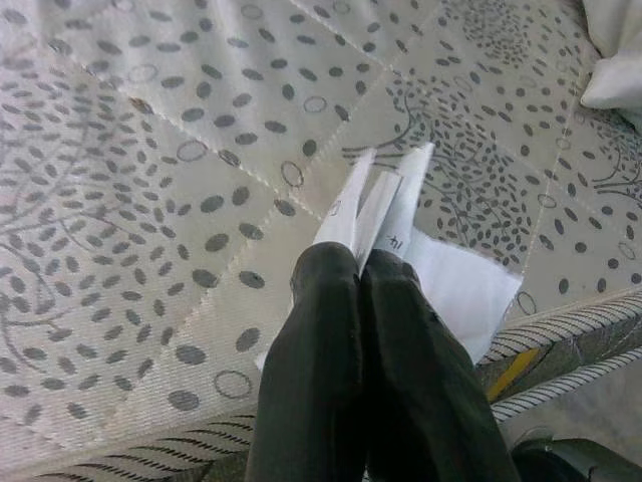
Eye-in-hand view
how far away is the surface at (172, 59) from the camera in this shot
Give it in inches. 6.5
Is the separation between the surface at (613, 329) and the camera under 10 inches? yes
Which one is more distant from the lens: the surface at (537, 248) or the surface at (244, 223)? surface at (537, 248)
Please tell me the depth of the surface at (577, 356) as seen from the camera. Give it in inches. 7.8
